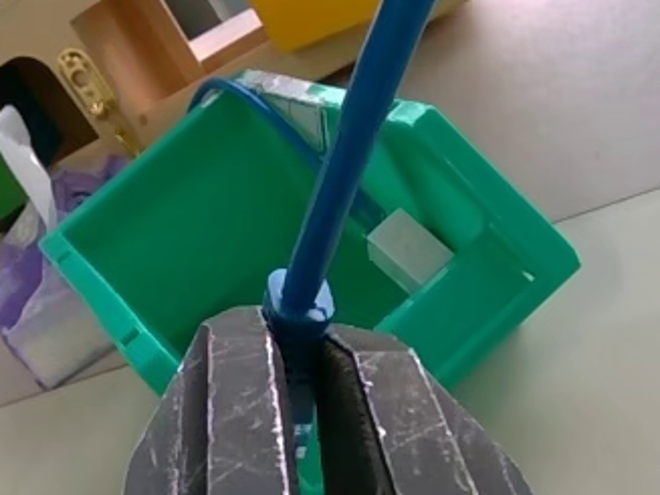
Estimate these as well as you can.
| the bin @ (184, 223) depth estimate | 34.8 cm |
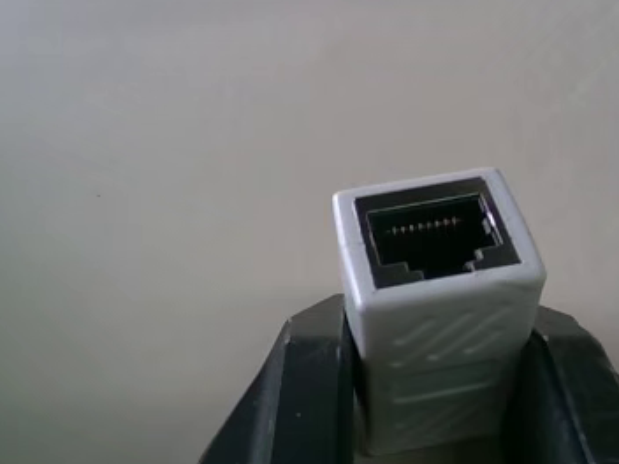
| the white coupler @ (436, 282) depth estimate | 7.2 cm |
